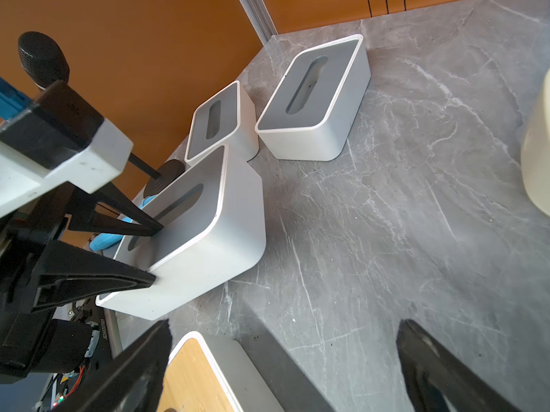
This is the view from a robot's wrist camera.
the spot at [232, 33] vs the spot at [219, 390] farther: The spot at [232, 33]
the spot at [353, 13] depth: 50.9 cm
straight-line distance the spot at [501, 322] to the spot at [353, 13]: 59.7 cm
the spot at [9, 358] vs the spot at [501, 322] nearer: The spot at [501, 322]
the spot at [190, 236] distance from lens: 19.8 cm
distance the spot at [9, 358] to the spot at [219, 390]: 30.3 cm
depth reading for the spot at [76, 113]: 12.7 cm
